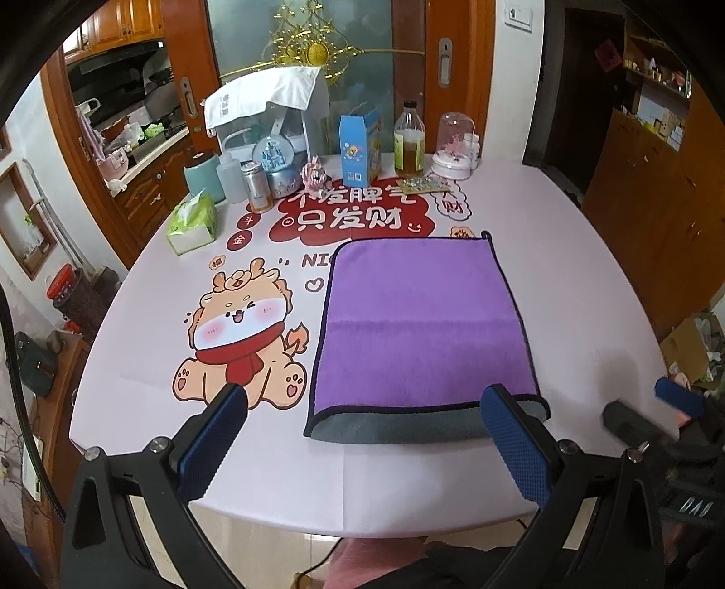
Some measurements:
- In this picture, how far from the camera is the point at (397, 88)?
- I'd estimate 25in.
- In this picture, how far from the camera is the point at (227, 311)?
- I'd estimate 16in.
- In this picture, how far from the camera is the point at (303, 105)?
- I'd estimate 20in.
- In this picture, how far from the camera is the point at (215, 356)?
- I'd estimate 14in.
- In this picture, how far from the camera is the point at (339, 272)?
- I'd estimate 17in.
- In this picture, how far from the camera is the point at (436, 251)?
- I'd estimate 18in.
